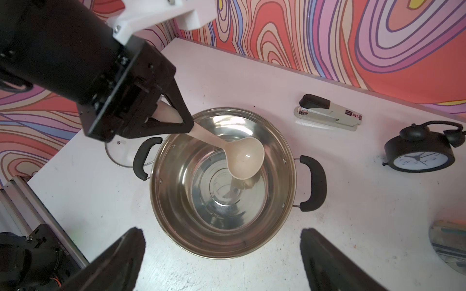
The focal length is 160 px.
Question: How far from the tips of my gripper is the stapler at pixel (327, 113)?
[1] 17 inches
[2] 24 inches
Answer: [1]

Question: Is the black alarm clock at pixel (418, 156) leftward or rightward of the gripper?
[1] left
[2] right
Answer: [2]

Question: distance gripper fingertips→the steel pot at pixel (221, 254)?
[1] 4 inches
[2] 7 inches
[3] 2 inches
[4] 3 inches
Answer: [2]

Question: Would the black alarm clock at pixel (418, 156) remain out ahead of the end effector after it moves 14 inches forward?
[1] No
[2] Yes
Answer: [1]

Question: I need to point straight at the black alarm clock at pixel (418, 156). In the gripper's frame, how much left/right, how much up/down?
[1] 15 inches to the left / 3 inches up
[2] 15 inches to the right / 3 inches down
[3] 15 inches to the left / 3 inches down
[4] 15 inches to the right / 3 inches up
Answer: [2]

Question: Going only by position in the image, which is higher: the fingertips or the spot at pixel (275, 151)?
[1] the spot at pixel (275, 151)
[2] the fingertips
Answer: [1]

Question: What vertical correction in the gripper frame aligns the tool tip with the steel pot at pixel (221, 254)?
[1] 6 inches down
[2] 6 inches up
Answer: [1]

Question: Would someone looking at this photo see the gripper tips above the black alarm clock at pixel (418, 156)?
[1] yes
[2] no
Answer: [2]

